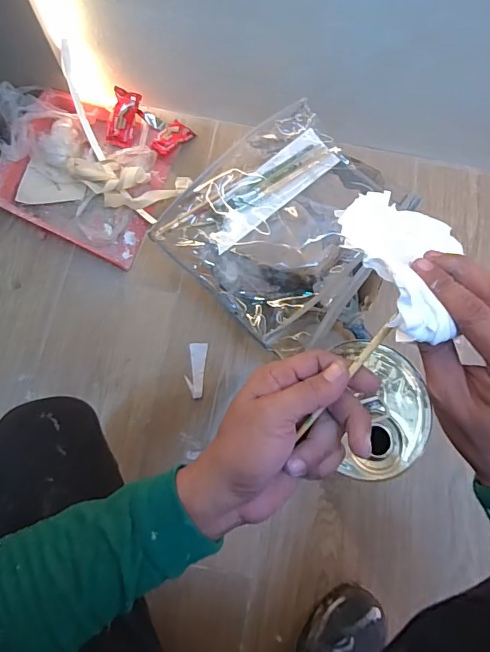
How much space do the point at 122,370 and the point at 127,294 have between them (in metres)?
0.130

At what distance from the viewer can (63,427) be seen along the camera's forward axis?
45.7 cm

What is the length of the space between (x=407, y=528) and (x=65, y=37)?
959mm

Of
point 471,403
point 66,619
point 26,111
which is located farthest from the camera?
point 26,111

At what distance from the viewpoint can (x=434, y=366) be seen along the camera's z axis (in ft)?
0.994

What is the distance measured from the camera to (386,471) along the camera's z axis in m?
0.568

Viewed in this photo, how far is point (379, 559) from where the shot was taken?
2.471 ft

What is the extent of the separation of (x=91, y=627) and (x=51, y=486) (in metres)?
0.120

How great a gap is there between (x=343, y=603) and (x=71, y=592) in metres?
0.502

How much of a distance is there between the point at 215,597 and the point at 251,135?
2.221 feet

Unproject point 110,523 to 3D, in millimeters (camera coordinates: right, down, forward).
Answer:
(-95, 132, 341)

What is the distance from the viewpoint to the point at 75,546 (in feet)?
1.130

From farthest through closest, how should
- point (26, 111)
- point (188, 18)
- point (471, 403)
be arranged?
point (26, 111) > point (188, 18) > point (471, 403)

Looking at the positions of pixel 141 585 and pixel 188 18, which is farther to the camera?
pixel 188 18

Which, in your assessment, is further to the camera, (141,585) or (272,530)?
(272,530)

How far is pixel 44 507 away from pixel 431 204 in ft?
2.563

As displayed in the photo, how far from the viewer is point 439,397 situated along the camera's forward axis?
0.301m

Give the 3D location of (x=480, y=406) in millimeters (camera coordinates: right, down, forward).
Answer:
(142, 44, 286)

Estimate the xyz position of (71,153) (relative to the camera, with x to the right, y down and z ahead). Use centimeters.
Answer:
(-32.2, -32.6, 77.3)

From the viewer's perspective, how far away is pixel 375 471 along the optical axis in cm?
56.9

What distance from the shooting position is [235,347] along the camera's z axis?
30.51 inches

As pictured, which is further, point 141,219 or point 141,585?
point 141,219

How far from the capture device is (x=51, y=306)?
30.39 inches
